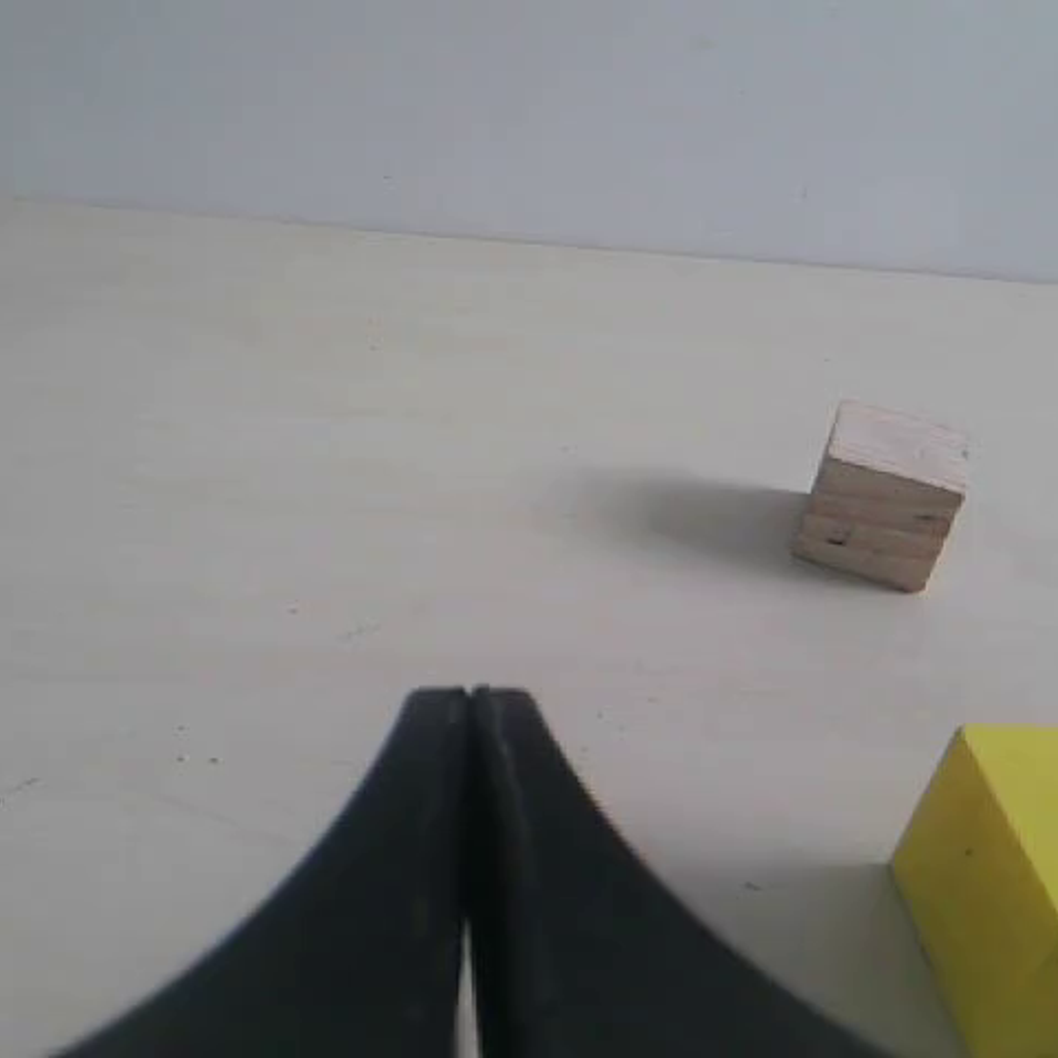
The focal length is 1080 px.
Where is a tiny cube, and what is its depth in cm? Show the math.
Position in the image: (891, 483)
Endpoints: (860, 574), (913, 418)
Apparent size = √((913 - 860)² + (574 - 418)²) = 165 px
Actual size ≈ 6.7 cm
Distance from the camera = focal length × actual size / apparent size = 1080 × 6.7 / 165 = 43.9 cm
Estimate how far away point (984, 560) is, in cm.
44.6
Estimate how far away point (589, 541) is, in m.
0.433
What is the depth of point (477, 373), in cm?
53.5
